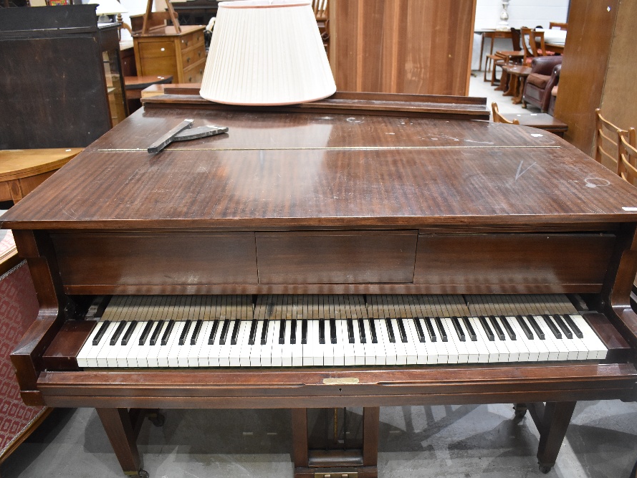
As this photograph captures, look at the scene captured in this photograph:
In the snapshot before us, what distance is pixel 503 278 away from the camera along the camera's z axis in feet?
5.19

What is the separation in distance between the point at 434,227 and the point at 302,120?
1.06 meters

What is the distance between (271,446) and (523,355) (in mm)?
1199

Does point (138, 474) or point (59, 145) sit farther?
point (59, 145)

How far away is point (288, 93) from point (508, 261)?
3.49 feet

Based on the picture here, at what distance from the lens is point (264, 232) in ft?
4.94

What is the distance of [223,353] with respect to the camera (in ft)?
5.09

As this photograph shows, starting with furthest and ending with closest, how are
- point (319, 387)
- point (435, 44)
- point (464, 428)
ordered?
point (435, 44) > point (464, 428) > point (319, 387)

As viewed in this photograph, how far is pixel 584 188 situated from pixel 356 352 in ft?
2.86

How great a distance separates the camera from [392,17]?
2.89m

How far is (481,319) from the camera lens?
166 centimetres

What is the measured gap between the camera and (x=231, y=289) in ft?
5.20

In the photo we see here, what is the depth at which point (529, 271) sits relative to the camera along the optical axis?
1.58m

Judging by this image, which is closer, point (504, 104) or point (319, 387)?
point (319, 387)

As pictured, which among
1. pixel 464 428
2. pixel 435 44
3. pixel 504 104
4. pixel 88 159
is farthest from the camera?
pixel 504 104

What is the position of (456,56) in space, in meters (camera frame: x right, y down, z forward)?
(0.77, -1.02, 2.91)

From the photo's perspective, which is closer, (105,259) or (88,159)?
(105,259)

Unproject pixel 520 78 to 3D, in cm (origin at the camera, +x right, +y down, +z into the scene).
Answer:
(333, -264, 858)

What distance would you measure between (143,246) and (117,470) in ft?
3.77

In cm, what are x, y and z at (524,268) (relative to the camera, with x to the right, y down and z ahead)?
(62, 9, 157)

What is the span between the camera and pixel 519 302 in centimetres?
172

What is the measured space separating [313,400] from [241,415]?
37.9 inches

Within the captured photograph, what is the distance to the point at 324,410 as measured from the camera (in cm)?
209
